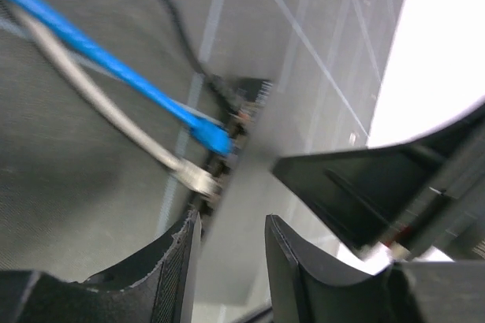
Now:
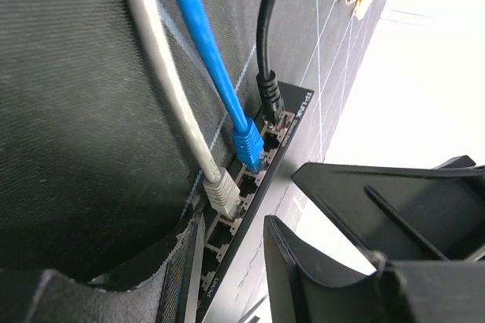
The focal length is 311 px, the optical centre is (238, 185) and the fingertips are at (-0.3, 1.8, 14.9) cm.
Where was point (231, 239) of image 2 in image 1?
[211, 212]
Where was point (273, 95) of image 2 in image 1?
[226, 94]
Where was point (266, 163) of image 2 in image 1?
[235, 148]
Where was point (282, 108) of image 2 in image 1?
[242, 101]
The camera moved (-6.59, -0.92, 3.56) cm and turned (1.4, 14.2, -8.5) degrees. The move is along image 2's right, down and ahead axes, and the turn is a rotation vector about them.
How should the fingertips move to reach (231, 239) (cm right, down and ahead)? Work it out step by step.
Match in image 1: (211, 212)
Lens distortion: small
Without the rotation = (211, 212) rotated by (-1.4, -14.2, 8.5) degrees = (125, 211)
Parallax in x = 125 - 231 = -106 px
Pixels from centre = 125 - 238 = -113 px
Depth = (focal length × move right - pixels from centre × move ahead) / parallax = (311 × (-6.59) - (-113) × 3.56) / (-106) = (-2049.49 - (-402.28)) / (-106) = -1647.21 / (-106) = 15.5 cm
Right of the camera = (x - centre x) × depth / focal length = (231 - 238) × 15.5 / 311 = -0.3 cm
Down from the camera = (y - centre y) × depth / focal length = (239 - 185) × 15.5 / 311 = 2.7 cm
Offset = (right, down, depth) - fingertips = (-0.3, 2.7, 15.5) - (-0.3, 1.8, 14.9) = (0.0, 0.9, 0.6) cm
Between the fingers? maybe
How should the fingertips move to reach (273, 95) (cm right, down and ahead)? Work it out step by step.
Match in image 1: (226, 94)
Lens distortion: small
Without the rotation = (226, 94) rotated by (-1.4, -14.2, 8.5) degrees = (161, 92)
Parallax in x = 161 - 273 = -112 px
Pixels from centre = 161 - 238 = -77 px
Depth = (focal length × move right - pixels from centre × move ahead) / parallax = (311 × (-6.59) - (-77) × 3.56) / (-112) = (-2049.49 - (-274.12)) / (-112) = -1775.37 / (-112) = 15.9 cm
Right of the camera = (x - centre x) × depth / focal length = (273 - 238) × 15.9 / 311 = 1.8 cm
Down from the camera = (y - centre y) × depth / focal length = (95 - 185) × 15.9 / 311 = -4.6 cm
Offset = (right, down, depth) - fingertips = (1.8, -4.6, 15.9) - (-0.3, 1.8, 14.9) = (2.1, -6.4, 1.0) cm
Between the fingers? no
